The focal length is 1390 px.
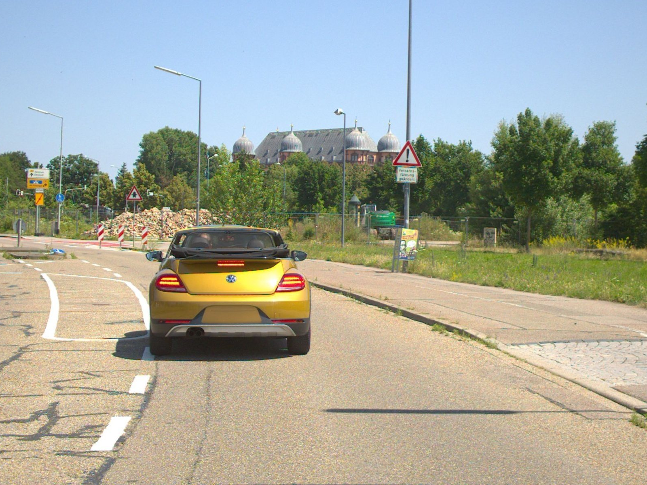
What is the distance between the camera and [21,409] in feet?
37.2

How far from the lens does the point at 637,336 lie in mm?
17096

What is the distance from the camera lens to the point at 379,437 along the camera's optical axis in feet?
32.4

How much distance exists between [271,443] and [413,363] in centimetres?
573

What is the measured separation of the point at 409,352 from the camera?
16279mm

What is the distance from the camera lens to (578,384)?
521 inches

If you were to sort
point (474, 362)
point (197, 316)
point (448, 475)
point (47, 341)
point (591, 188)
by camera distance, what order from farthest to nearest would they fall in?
point (591, 188) > point (47, 341) > point (474, 362) > point (197, 316) > point (448, 475)

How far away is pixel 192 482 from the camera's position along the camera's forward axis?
324 inches

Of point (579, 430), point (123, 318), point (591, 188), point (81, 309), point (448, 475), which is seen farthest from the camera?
point (591, 188)

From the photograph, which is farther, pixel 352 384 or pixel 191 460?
pixel 352 384

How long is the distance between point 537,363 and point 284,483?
7369 millimetres

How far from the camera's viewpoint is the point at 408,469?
870 centimetres

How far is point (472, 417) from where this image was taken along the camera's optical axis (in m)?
10.9

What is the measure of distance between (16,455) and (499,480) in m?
3.17

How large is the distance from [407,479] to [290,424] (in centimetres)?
230

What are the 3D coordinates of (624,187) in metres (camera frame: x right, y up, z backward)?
(16.43, 2.96, -75.66)

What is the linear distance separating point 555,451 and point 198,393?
4.05 metres

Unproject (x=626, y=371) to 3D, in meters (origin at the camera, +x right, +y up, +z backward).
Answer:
(3.13, -1.32, -14.30)

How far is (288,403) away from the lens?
1165 cm

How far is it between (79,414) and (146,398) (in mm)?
1073

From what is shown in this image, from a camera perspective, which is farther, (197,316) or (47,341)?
(47,341)

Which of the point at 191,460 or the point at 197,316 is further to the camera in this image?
the point at 197,316

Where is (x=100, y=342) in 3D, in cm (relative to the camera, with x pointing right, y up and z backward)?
(-279, -123, -1727)
